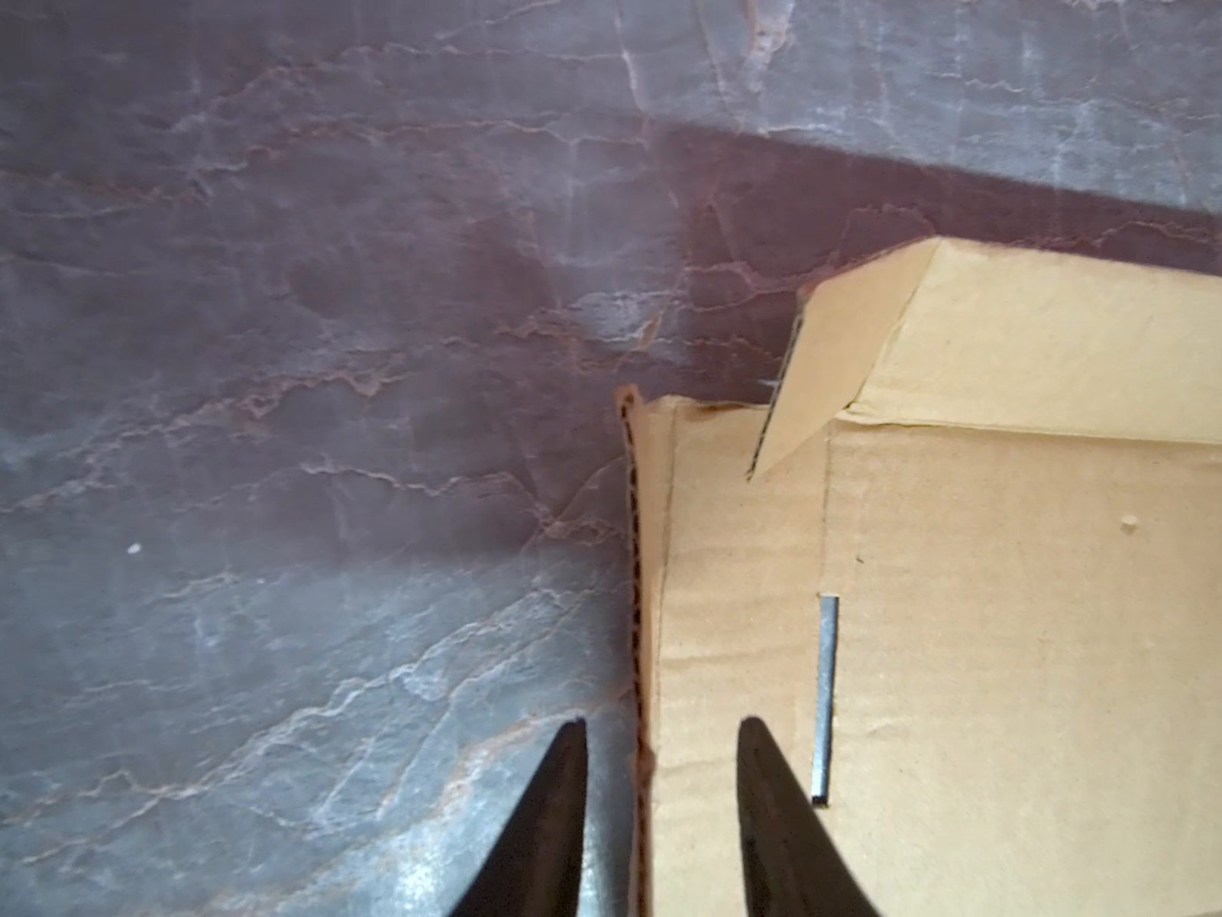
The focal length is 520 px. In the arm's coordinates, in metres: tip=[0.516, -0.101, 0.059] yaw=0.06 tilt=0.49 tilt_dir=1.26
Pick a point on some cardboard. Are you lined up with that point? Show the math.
Cardboard: at (1118, 666)
Where the gripper would land: (625, 655)
Error right in the image: about 0.162 m
Error up in the image: about -0.015 m
Image right, in the arm's axes = (cos(yaw), sin(yaw)) = (cos(0.06), sin(0.06)) = (0.998, 0.060)
Image up, in the arm's axes = (-sin(yaw), cos(yaw)) = (-0.060, 0.998)
Move = error right * image right + error up * image up = 0.162 * (0.998, 0.060) + (-0.015) * (-0.060, 0.998) = (0.163, -0.005) m
Target = tip + move = (0.516, -0.101) + (0.163, -0.005) = (0.679, -0.106) m
Distance to move = sqrt(0.163^2 + (-0.005)^2) = 0.163 m
Lined up (within 0.02 m)? 0.163 >= 0.02, so no
